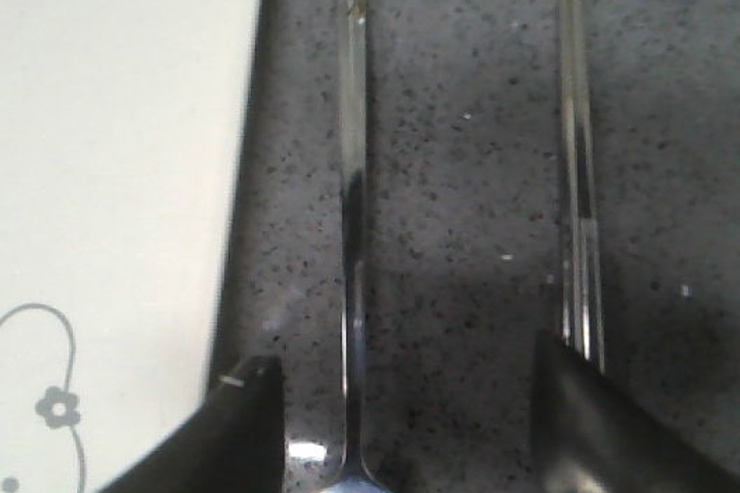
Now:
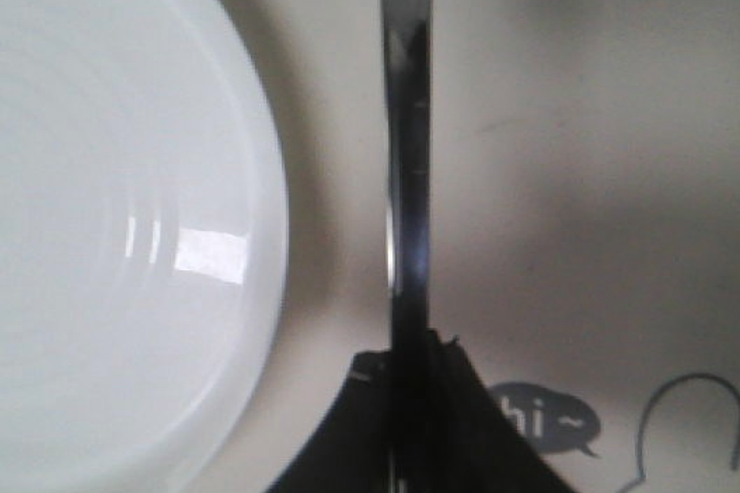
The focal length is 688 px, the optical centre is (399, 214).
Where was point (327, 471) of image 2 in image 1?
on the gripper
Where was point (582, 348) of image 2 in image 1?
out of view
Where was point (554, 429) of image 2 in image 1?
out of view
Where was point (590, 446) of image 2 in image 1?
out of view
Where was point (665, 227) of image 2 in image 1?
out of view
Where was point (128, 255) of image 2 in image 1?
out of view
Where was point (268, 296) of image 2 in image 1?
out of view
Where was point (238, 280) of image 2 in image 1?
out of view
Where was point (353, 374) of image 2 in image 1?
on the gripper
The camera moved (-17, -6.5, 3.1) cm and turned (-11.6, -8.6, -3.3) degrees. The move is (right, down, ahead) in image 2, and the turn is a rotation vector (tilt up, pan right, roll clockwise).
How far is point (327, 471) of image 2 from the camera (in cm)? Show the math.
In image 1: it moves with the camera, so can't triangulate
Estimated depth ≈ 7.8 cm
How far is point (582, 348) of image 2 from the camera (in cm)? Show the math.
In image 1: out of view, so can't triangulate
Estimated depth ≈ 18.0 cm
